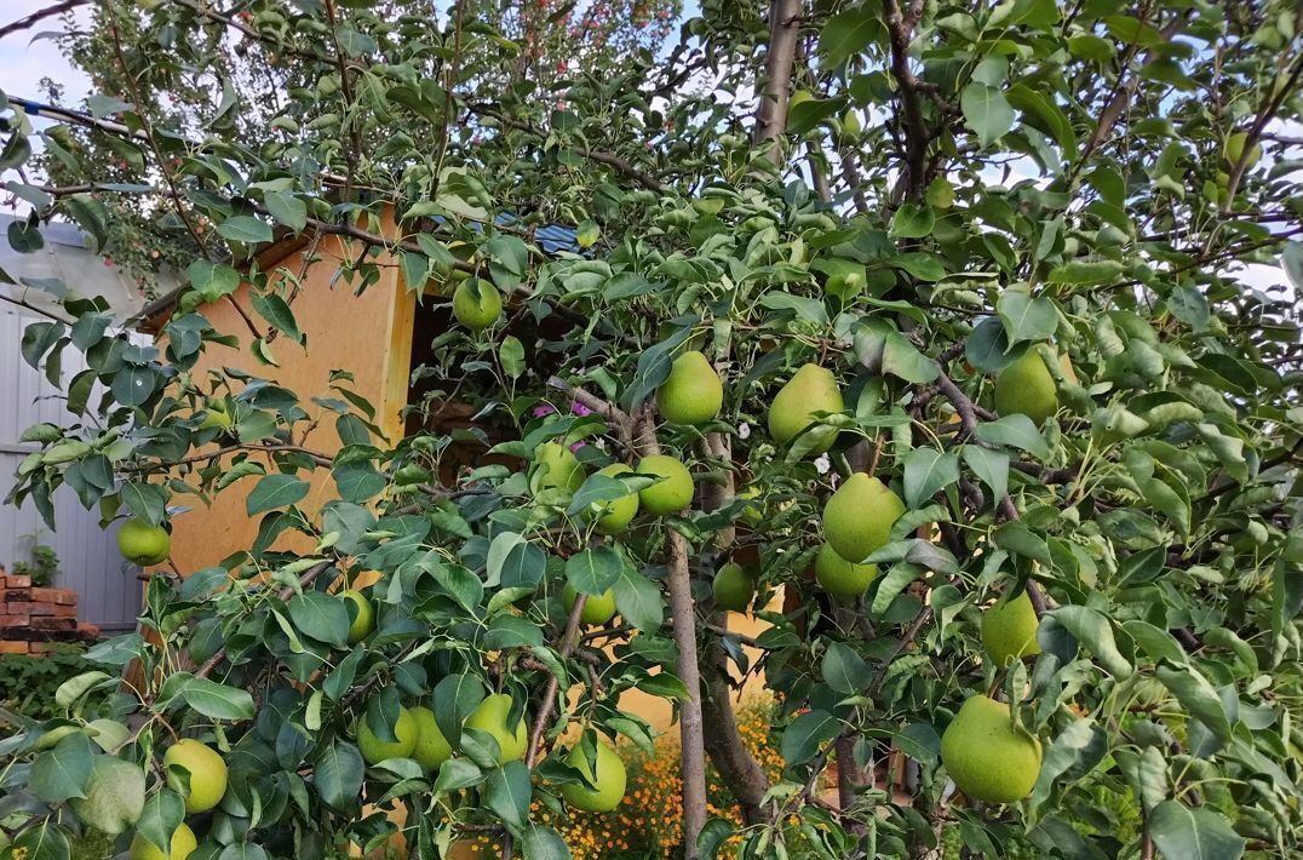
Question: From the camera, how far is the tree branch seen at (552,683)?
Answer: About 103.8 centimetres

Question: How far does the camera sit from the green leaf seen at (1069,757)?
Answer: About 75.6 centimetres

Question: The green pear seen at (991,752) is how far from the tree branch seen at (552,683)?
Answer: About 38.9 centimetres

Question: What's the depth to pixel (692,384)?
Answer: About 104.5 centimetres

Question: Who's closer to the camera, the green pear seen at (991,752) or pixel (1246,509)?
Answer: The green pear seen at (991,752)

